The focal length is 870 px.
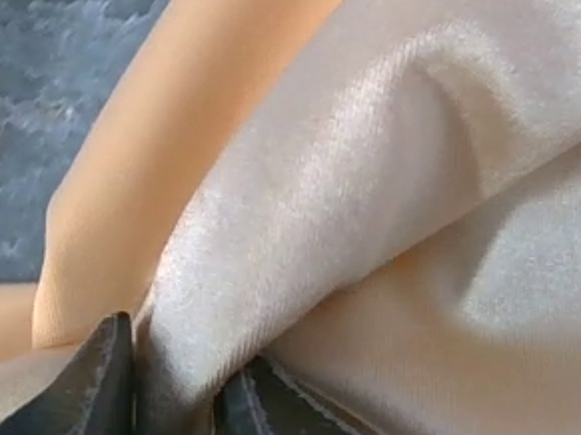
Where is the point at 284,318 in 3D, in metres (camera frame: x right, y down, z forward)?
(-0.001, 0.013, 0.116)

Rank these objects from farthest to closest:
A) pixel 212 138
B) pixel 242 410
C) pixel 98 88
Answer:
pixel 98 88, pixel 212 138, pixel 242 410

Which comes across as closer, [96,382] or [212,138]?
[96,382]

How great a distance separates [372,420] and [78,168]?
6.9 centimetres

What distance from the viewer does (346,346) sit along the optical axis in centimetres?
13.2

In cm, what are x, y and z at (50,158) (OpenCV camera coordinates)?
(-5.0, -1.2, 17.4)

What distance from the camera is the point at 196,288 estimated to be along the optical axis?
0.376 ft

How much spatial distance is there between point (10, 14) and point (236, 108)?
6.5 cm

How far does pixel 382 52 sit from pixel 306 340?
45 millimetres

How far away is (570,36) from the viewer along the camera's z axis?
0.111 m

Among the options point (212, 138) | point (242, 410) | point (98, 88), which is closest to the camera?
point (242, 410)

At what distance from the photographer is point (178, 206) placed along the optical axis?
0.150m

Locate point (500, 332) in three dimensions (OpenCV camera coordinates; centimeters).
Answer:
(3.0, 1.7, 12.8)

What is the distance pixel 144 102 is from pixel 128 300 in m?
0.035

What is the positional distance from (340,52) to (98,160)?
0.055 metres

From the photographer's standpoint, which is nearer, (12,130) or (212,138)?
(212,138)

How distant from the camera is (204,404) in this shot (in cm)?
11.6

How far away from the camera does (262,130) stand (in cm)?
11.6

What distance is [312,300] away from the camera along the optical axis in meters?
0.118

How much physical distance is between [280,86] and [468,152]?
0.087ft

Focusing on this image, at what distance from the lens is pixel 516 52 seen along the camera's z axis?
11.2 centimetres

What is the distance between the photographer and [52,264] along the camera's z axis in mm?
153
